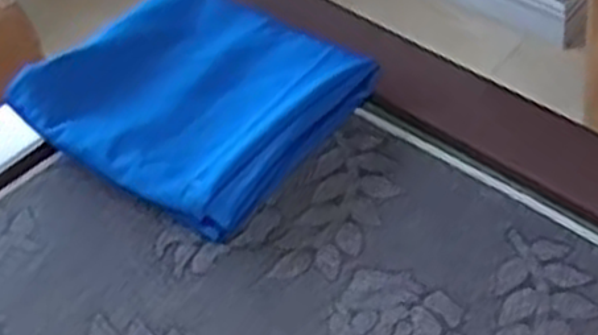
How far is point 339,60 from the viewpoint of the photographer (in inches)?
29.37

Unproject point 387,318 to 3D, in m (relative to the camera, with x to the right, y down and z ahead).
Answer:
(0.057, 0.098, 0.639)

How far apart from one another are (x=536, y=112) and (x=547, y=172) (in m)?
0.081

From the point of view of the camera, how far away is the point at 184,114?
730 millimetres

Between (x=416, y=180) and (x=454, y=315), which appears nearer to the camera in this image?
(x=454, y=315)

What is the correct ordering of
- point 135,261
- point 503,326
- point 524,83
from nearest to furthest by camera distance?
point 503,326
point 135,261
point 524,83

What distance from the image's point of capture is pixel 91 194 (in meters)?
0.734

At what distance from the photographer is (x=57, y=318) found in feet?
2.184

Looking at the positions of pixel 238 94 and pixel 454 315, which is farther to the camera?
pixel 238 94

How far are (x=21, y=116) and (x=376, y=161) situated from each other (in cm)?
25.7

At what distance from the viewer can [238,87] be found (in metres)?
0.743

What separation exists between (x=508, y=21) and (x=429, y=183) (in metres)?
1.274

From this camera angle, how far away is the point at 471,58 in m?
2.074

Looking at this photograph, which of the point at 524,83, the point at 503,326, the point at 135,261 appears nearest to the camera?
the point at 503,326

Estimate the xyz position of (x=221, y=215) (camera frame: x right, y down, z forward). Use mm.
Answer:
(-53, 33, 678)

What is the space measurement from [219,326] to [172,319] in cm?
3.3

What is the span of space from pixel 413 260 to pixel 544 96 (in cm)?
142.2

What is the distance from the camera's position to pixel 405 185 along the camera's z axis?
71.5 centimetres

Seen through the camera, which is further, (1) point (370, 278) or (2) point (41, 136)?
(2) point (41, 136)

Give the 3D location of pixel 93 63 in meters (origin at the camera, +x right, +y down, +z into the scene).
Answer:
(-0.153, -0.077, 0.752)

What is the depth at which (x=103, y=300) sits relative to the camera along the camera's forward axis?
0.672 meters

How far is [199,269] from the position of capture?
2.240ft

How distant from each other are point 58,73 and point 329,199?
0.219 m
